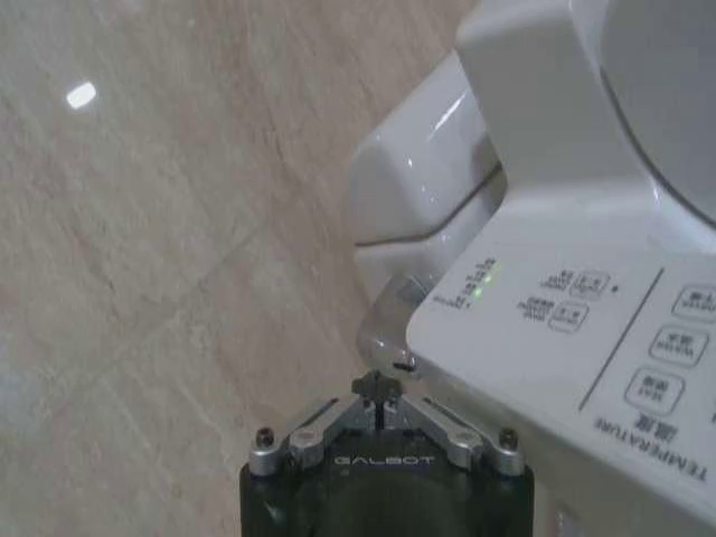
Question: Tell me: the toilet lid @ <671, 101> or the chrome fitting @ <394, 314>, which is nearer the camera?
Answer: The toilet lid

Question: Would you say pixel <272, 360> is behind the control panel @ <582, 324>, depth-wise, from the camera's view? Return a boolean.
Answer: True

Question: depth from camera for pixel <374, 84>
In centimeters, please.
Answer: 40.4 cm

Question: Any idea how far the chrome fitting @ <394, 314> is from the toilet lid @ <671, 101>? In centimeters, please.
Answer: 16.5 cm

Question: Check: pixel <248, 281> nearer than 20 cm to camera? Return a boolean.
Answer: False

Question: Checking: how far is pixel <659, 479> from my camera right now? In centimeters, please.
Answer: 8.7 cm

